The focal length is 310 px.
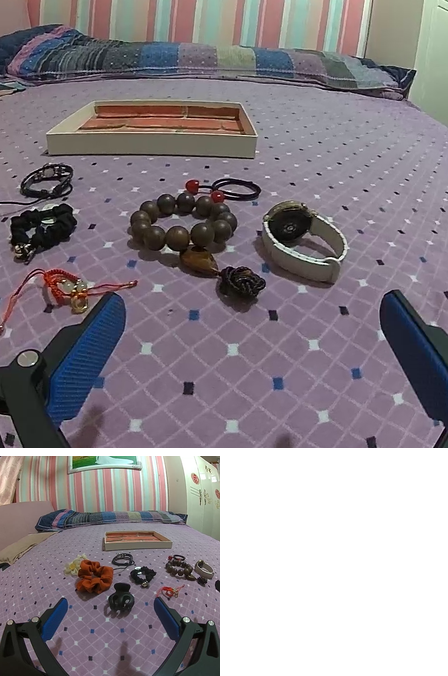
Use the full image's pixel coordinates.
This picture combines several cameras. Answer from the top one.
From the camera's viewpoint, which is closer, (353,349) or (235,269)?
(353,349)

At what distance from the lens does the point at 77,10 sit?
4.730 ft

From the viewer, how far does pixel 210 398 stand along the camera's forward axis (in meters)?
0.157

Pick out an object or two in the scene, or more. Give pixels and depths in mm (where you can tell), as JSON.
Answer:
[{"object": "wooden bead bracelet", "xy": [183, 222]}, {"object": "shallow box", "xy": [150, 148], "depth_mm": 432}, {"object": "white-strapped watch", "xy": [303, 242], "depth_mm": 277}, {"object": "red cord bracelet", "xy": [66, 287]}]

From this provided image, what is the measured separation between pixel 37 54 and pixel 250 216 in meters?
1.457

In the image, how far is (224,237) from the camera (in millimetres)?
255

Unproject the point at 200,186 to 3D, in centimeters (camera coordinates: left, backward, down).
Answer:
(2.6, -33.9, -4.2)

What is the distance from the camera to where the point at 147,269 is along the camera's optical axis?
0.766 ft

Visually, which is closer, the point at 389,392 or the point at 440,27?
the point at 389,392

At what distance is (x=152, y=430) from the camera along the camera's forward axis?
14.0 cm

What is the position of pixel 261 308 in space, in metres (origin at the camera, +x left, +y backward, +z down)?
(-0.025, -0.209, 0.059)

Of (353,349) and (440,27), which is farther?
(440,27)

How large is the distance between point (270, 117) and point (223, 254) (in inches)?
20.11

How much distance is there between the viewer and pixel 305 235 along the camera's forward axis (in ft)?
0.937

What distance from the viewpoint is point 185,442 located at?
0.136 m

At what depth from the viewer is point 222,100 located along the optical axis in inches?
31.40

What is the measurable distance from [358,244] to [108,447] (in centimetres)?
26.4

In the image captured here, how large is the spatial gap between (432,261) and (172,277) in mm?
245
